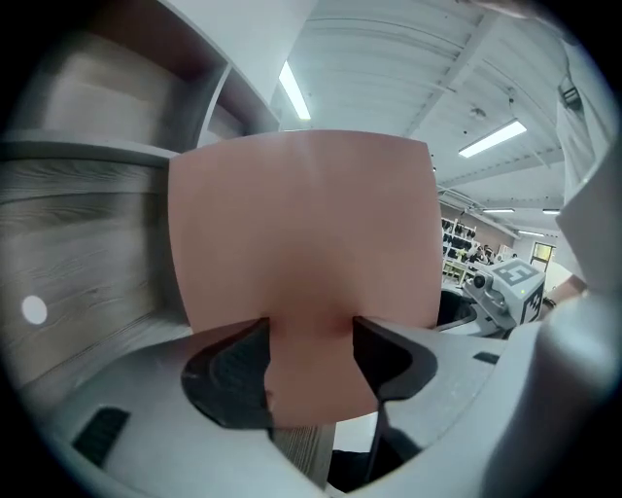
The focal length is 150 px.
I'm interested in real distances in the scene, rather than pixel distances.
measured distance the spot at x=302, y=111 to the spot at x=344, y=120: 98 centimeters.
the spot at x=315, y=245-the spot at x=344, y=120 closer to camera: The spot at x=315, y=245.
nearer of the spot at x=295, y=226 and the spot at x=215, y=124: The spot at x=295, y=226.
